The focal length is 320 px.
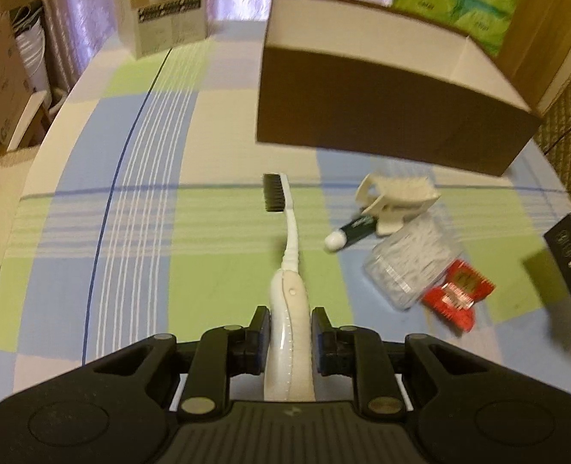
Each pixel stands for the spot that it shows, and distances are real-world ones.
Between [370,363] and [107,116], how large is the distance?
1.348 feet

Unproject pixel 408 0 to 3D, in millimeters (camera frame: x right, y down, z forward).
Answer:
(232, -447, 462)

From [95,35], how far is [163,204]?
1.406m

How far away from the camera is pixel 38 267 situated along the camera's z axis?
0.767 feet

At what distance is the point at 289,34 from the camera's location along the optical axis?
44.4 cm

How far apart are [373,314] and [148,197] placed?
233 millimetres

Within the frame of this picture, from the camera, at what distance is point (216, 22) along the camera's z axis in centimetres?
52.5

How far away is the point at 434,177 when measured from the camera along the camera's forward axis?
352 millimetres

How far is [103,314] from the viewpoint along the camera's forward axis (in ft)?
0.732

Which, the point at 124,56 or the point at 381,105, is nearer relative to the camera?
the point at 381,105

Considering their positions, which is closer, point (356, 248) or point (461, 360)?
point (461, 360)

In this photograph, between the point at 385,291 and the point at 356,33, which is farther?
the point at 356,33

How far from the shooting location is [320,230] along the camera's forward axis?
0.292 m

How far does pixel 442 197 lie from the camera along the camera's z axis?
1.108 ft

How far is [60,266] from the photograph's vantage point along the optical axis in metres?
0.239

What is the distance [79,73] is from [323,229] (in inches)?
61.43

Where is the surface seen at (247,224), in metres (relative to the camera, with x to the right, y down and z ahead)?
(-0.034, -0.007, 0.287)

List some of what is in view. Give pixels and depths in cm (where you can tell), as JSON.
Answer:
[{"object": "green-and-white tube", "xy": [349, 233], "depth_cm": 28.0}, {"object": "white toothbrush", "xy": [287, 259]}, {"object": "cream clip", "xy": [394, 207], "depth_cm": 28.1}, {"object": "printed carton", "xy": [166, 6], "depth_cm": 38.2}, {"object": "brown box", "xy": [385, 104], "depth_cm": 29.3}, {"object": "red packet", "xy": [458, 295], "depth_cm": 23.8}]
